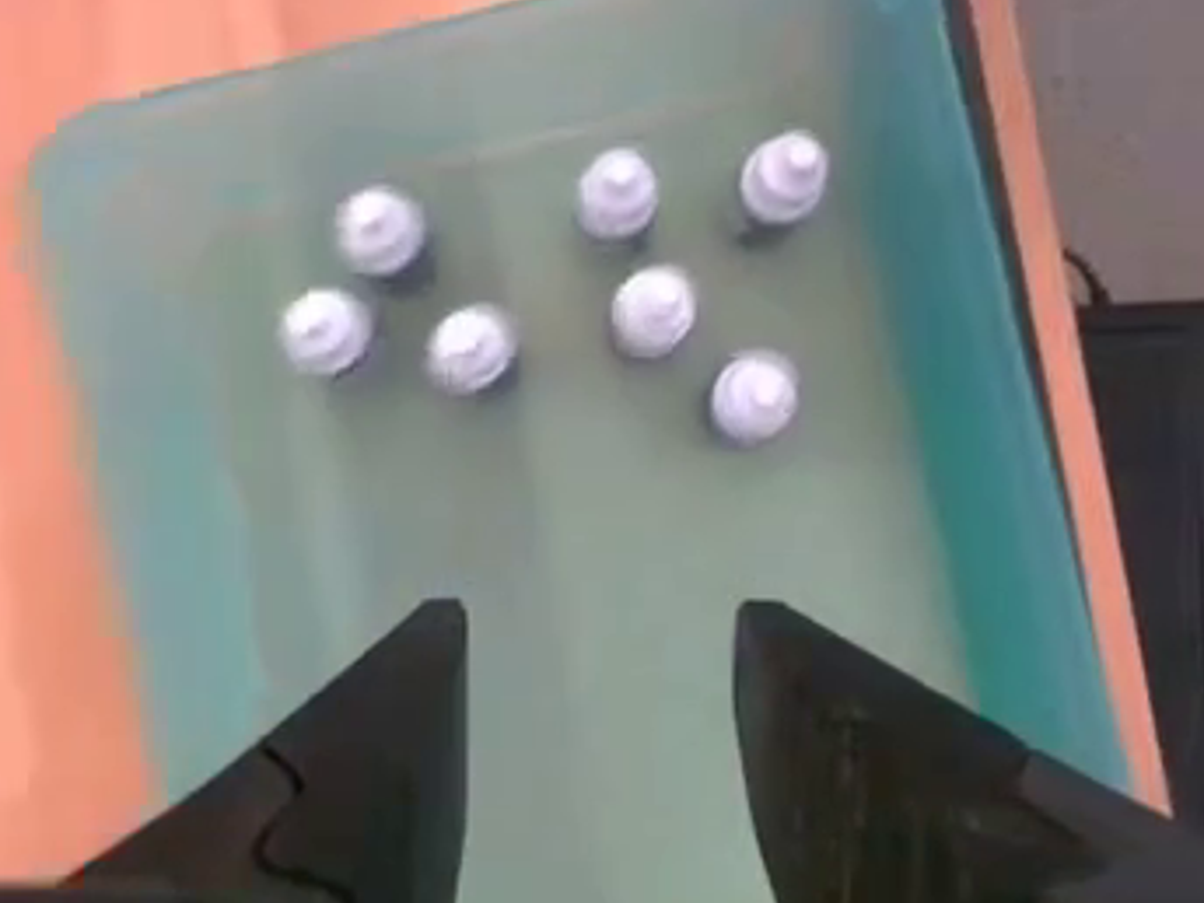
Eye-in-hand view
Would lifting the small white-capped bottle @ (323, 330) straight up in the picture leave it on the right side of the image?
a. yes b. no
b
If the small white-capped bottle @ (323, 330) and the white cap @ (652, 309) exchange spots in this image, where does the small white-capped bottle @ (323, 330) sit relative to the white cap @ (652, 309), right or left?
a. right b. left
a
